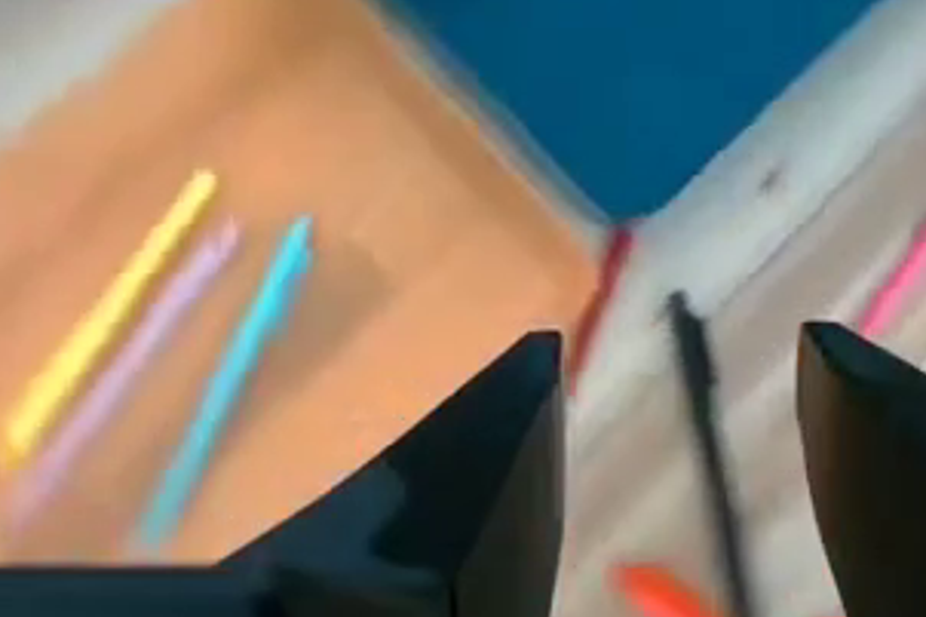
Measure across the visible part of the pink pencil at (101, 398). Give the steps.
Actual span ≈ 14.1 cm
Edges: (9, 522), (232, 225)
Span in the image = √((232 - 9)² + (522 - 225)²) = 371 px
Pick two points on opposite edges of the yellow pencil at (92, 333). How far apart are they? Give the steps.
Actual span ≈ 13.8 cm
Edges: (1, 458), (213, 171)
Span in the image = √((213 - 1)² + (458 - 171)²) = 357 px
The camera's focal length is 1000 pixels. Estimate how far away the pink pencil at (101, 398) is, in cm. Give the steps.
Distance = focal length · actual span / span in the image = 1000 · 14.1 / 371 = 38.0 cm
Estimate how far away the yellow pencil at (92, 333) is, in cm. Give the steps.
Distance = focal length · actual span / span in the image = 1000 · 13.8 / 357 = 38.7 cm
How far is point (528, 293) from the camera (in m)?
0.420
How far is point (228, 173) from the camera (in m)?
0.418
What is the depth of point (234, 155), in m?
0.419
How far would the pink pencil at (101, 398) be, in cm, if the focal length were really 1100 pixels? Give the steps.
Distance = focal length · actual span / span in the image = 1100 · 14.1 / 371 = 41.8 cm
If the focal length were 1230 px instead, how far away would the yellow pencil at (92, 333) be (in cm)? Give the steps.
Distance = focal length · actual span / span in the image = 1230 · 13.8 / 357 = 47.5 cm
